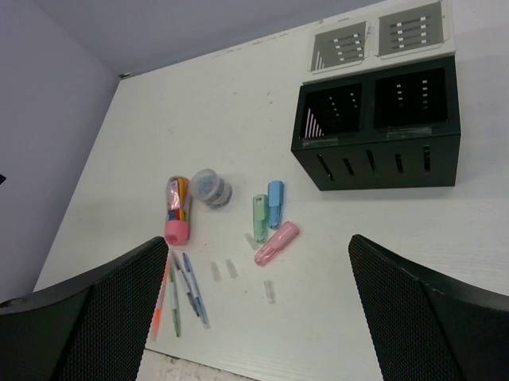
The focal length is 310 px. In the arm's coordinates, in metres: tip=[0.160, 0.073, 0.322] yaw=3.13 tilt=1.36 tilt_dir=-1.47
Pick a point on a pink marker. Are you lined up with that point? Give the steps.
Pink marker: at (289, 230)
Going straight down, the gripper lands at: (374, 305)
Error right in the image ≈ -0.109 m
Error up in the image ≈ 0.116 m
Image right, in the arm's axes = (cos(yaw), sin(yaw)) = (cos(3.13), sin(3.13)) = (-1.000, 0.012)
Image up, in the arm's axes = (-sin(yaw), cos(yaw)) = (-0.012, -1.000)
Move = error right × image right + error up × image up = -0.109 × (-1.000, 0.012) + 0.116 × (-0.012, -1.000) = (0.108, -0.117) m
Goal = tip + move = (0.160, 0.073) + (0.108, -0.117) = (0.268, -0.044) m
Length of the move = √(0.108² + (-0.117)²) = 0.159 m
Lined up (within 0.02 m)? 0.159 ≥ 0.02, so no
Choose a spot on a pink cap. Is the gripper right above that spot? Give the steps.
Pink cap: at (176, 228)
Going straight down, the gripper lands at: (374, 305)
Error right in the image ≈ -0.318 m
Error up in the image ≈ 0.145 m
Image right, in the arm's axes = (cos(yaw), sin(yaw)) = (cos(3.13), sin(3.13)) = (-1.000, 0.012)
Image up, in the arm's axes = (-sin(yaw), cos(yaw)) = (-0.012, -1.000)
Move = error right × image right + error up × image up = -0.318 × (-1.000, 0.012) + 0.145 × (-0.012, -1.000) = (0.316, -0.149) m
Goal = tip + move = (0.160, 0.073) + (0.316, -0.149) = (0.476, -0.076) m
Length of the move = √(0.316² + (-0.149)²) = 0.349 m
Lined up (within 0.02 m)? 0.349 ≥ 0.02, so no
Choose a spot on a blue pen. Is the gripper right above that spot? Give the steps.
Blue pen: at (195, 291)
Going straight down, the gripper lands at: (374, 305)
Error right in the image ≈ -0.287 m
Error up in the image ≈ 0.037 m
Image right, in the arm's axes = (cos(yaw), sin(yaw)) = (cos(3.13), sin(3.13)) = (-1.000, 0.012)
Image up, in the arm's axes = (-sin(yaw), cos(yaw)) = (-0.012, -1.000)
Move = error right × image right + error up × image up = -0.287 × (-1.000, 0.012) + 0.037 × (-0.012, -1.000) = (0.287, -0.040) m
Goal = tip + move = (0.160, 0.073) + (0.287, -0.040) = (0.447, 0.033) m
Length of the move = √(0.287² + (-0.040)²) = 0.290 m
Lined up (within 0.02 m)? 0.290 ≥ 0.02, so no
